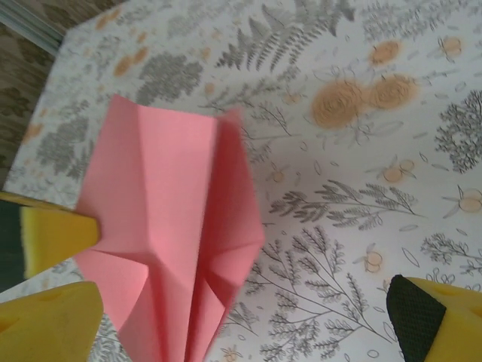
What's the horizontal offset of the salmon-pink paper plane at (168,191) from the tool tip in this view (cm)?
4.1 cm left

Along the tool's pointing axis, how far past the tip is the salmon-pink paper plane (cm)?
about 7.1 cm

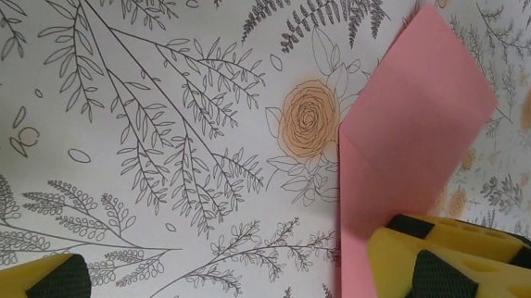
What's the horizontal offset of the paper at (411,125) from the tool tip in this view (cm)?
10.0 cm right

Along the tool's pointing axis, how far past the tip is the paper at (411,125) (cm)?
about 13.0 cm

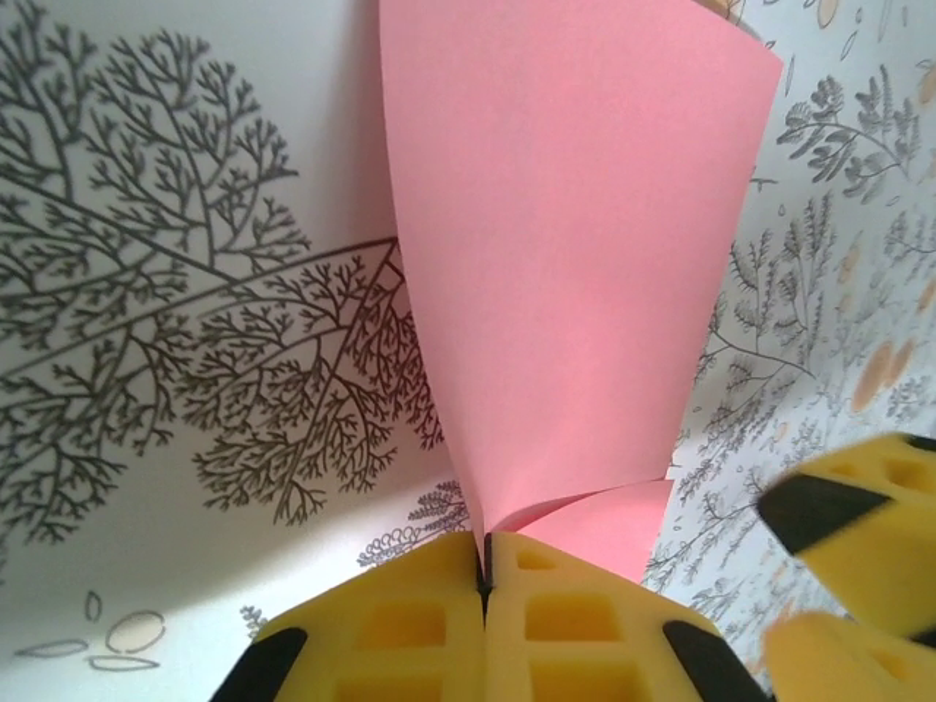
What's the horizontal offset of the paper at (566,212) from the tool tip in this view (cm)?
1.5 cm right

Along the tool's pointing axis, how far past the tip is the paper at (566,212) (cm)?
about 3.3 cm

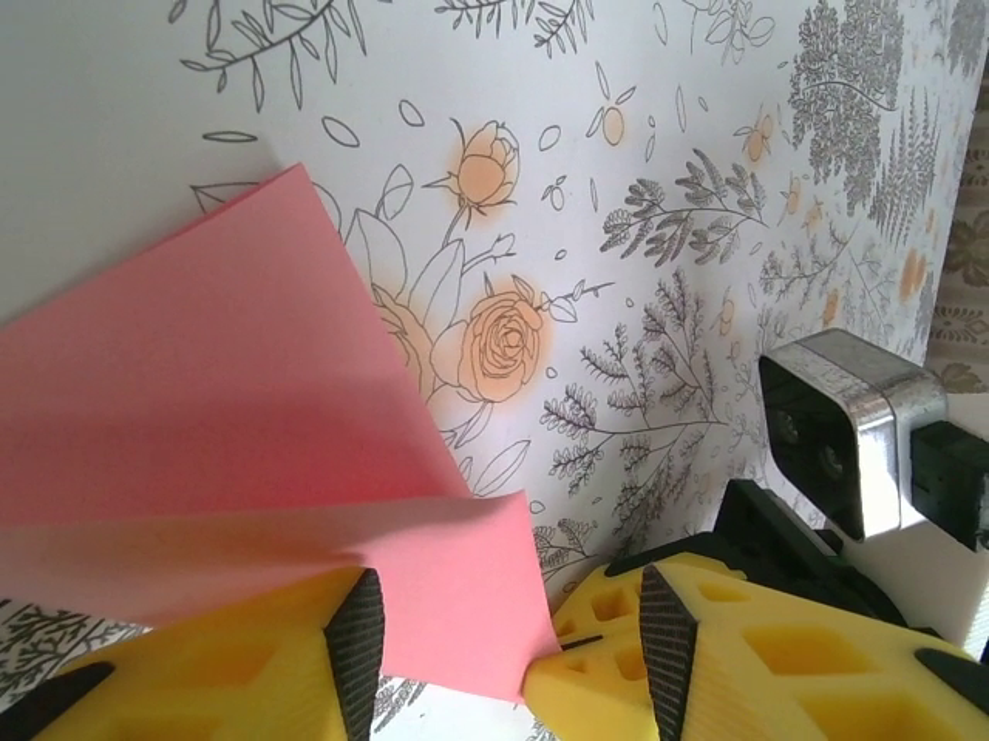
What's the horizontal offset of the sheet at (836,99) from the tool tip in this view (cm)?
14.7 cm right

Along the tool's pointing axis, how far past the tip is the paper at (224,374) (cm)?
about 1.5 cm

